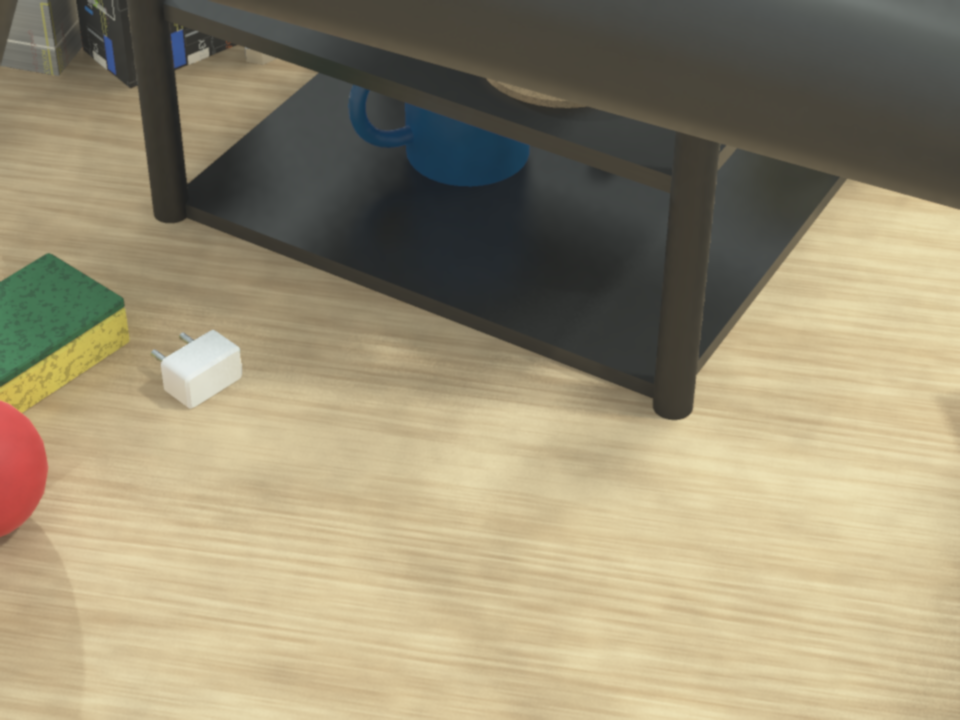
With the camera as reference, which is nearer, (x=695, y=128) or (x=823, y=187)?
(x=695, y=128)

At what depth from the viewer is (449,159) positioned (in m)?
1.160

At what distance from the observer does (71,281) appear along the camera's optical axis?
107.0cm

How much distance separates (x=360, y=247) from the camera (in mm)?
1127

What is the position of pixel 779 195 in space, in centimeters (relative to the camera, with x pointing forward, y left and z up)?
(116.6, -17.2, 9.5)

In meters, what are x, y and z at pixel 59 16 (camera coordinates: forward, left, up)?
(1.255, 0.260, 0.213)

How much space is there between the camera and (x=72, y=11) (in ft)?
4.172

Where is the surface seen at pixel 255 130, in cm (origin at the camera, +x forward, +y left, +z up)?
(121.1, 13.4, 13.7)

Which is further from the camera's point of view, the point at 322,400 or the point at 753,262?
the point at 753,262

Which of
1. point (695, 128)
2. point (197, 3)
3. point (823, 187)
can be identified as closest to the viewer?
point (695, 128)

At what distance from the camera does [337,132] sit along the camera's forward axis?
1210mm

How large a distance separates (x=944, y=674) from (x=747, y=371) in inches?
8.50

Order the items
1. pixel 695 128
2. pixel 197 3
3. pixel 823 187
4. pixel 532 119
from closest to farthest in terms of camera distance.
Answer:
pixel 695 128 < pixel 532 119 < pixel 197 3 < pixel 823 187

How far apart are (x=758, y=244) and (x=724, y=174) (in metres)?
0.067

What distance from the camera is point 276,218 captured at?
114.6 cm

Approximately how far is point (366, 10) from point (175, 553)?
50.7cm

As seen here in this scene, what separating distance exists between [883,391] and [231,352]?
33.8 cm

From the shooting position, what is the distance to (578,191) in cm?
116.7

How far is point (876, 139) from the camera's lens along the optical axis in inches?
21.83

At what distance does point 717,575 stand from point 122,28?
0.525m

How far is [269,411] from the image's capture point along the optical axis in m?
1.041

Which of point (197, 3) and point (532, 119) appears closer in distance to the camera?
point (532, 119)

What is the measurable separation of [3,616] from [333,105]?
42.4cm
